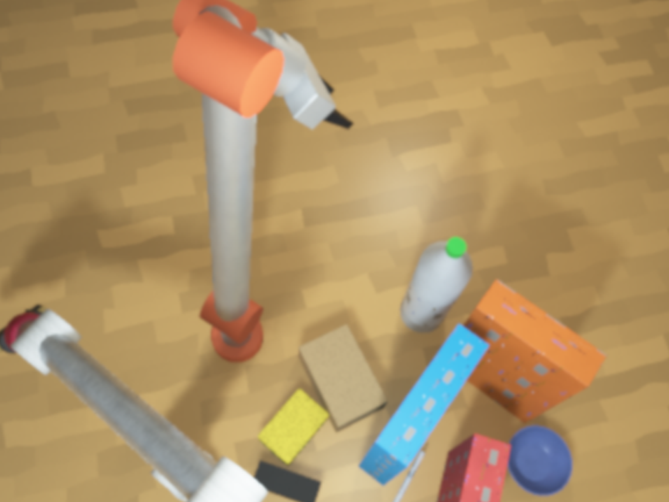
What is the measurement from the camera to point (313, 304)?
1333 mm

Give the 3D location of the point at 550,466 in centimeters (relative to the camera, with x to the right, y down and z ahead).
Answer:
(38.6, 38.4, 123.0)

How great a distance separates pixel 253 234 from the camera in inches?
54.56

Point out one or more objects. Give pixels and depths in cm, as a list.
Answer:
- box (469, 495): 101.3 cm
- sponge (294, 427): 120.1 cm

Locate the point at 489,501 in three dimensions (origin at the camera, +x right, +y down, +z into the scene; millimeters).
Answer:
(226, 366, 1011)

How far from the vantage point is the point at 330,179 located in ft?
4.75

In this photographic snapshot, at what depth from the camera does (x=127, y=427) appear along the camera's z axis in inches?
32.30

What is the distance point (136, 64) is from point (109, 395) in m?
0.92

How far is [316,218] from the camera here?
1408 mm

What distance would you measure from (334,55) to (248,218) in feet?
2.69

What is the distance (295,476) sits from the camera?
117.2 cm

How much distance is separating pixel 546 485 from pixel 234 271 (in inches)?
26.83

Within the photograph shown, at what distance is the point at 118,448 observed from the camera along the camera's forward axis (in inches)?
47.54

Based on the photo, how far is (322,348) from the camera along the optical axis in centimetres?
123.2

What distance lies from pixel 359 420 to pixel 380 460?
7.75 inches
